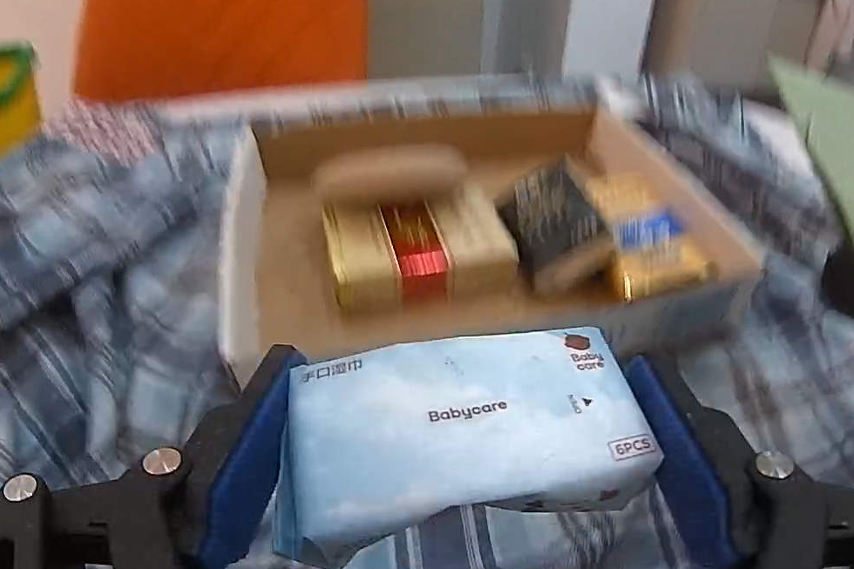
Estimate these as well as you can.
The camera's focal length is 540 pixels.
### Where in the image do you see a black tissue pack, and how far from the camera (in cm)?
(558, 226), 27.0cm

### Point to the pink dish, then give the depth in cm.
I don't see the pink dish anywhere in the frame.

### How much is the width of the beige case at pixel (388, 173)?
It measures about 2.9cm.

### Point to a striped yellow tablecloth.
I can't see the striped yellow tablecloth here.

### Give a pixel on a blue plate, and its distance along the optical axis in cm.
I don't see the blue plate anywhere in the frame.

